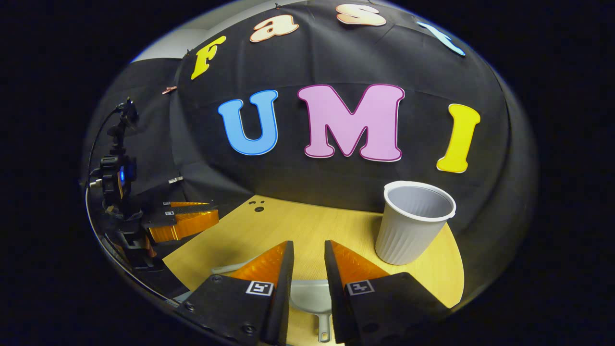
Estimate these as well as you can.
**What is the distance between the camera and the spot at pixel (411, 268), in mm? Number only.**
323

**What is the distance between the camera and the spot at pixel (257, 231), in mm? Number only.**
558

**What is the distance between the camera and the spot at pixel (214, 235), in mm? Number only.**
506

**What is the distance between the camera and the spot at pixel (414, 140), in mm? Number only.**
396

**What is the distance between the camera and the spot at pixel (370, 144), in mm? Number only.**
458

